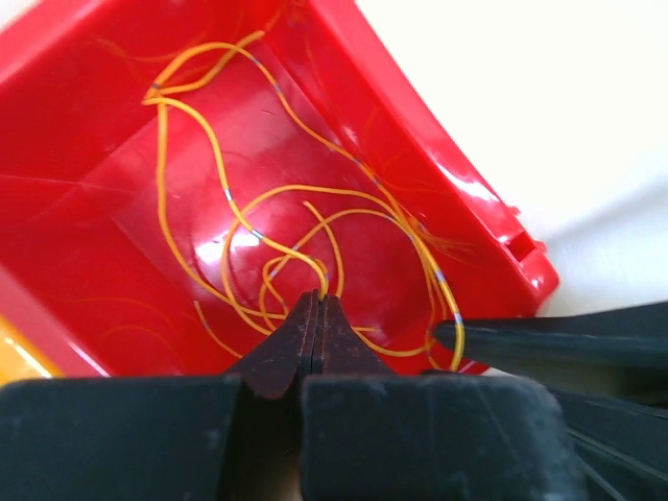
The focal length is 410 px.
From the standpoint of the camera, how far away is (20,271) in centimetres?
11.3

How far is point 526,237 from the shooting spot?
0.119m

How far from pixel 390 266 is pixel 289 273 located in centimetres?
4.6

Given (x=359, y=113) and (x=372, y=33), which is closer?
(x=372, y=33)

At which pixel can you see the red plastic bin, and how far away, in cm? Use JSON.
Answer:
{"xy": [444, 172], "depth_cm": 11.8}

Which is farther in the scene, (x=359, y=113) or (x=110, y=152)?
(x=110, y=152)

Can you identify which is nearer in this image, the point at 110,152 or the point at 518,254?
the point at 518,254

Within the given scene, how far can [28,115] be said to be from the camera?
118 millimetres

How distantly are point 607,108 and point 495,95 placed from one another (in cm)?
5.7

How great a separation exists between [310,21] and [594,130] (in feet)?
0.492

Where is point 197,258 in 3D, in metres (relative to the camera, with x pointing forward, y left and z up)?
(0.179, 0.061, -0.001)

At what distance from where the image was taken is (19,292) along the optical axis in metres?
0.109

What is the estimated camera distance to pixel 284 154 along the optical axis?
0.177 metres

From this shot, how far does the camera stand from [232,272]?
0.597 feet

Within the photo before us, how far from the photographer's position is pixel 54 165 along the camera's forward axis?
14.6cm

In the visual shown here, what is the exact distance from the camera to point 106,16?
4.36 inches

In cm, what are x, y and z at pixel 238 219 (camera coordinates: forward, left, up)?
(17.9, 4.3, 1.6)

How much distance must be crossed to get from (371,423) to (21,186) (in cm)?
15.8

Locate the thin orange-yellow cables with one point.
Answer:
(224, 198)
